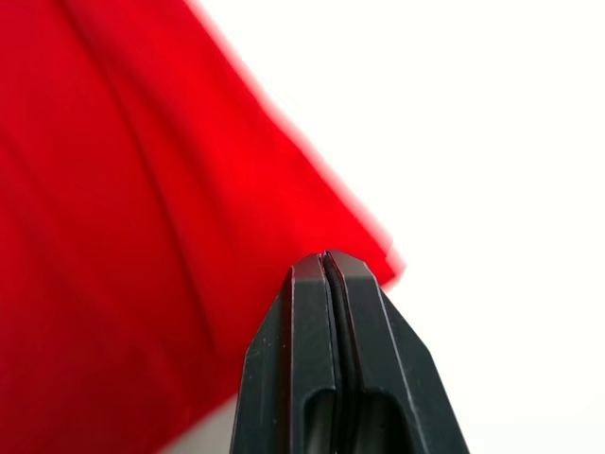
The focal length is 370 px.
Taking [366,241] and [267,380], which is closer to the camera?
[267,380]

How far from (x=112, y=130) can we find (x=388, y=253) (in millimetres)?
101

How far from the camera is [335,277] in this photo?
0.245 feet

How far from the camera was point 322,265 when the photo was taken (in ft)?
0.27

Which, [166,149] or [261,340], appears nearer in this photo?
[261,340]

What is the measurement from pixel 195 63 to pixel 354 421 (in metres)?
0.13

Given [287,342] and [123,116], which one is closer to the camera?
[287,342]

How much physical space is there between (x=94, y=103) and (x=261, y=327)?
0.363 ft

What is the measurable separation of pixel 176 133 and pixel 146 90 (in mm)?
22

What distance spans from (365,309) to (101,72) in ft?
0.42

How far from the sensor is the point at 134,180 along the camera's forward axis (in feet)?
0.39

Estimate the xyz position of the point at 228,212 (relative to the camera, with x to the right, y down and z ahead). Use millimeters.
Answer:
(-22, -4, 111)

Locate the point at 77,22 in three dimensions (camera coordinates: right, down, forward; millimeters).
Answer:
(-84, -76, 137)

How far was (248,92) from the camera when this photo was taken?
0.13 meters

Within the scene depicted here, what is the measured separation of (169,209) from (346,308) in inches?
2.79

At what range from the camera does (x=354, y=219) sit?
115 millimetres

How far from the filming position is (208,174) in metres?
0.12

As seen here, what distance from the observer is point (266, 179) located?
0.12m

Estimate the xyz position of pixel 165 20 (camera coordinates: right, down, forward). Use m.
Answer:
(-0.052, -0.077, 0.139)

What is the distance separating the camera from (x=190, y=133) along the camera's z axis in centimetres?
12.1

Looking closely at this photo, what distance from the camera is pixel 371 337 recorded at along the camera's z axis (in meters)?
0.06
